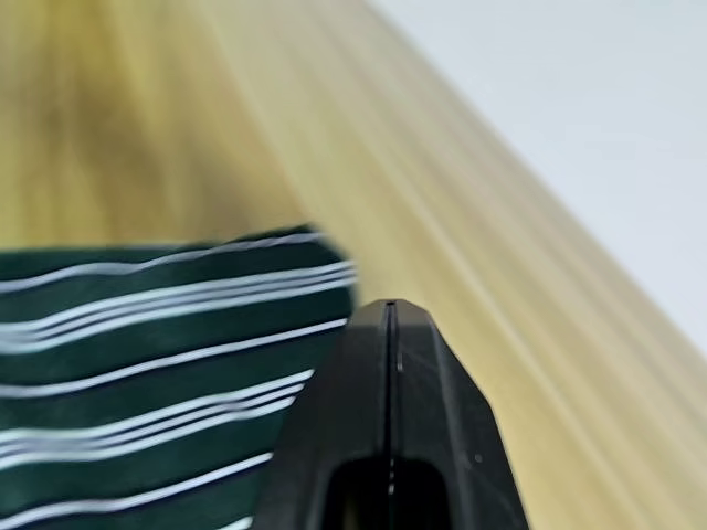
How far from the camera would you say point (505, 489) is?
5.4 cm

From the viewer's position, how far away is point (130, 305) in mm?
146

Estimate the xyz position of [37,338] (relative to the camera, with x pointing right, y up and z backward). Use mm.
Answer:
(-117, -20, -121)

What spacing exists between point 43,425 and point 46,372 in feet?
0.061

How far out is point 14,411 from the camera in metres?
0.106

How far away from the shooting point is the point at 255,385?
15.4 cm

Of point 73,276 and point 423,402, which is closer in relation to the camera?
point 423,402

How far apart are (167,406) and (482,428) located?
0.122 metres

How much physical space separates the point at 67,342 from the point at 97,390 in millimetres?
22

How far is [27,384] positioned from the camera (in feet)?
0.366

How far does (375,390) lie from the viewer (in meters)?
0.063

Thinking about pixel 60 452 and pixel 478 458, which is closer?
pixel 478 458

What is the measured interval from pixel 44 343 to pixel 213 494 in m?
0.082

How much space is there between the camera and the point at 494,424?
0.061 metres

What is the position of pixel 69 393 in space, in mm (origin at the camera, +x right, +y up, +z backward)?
(-102, -39, -117)

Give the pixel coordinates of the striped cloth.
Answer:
[143, 352]

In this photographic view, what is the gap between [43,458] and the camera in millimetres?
104

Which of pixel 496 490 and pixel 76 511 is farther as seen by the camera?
pixel 76 511
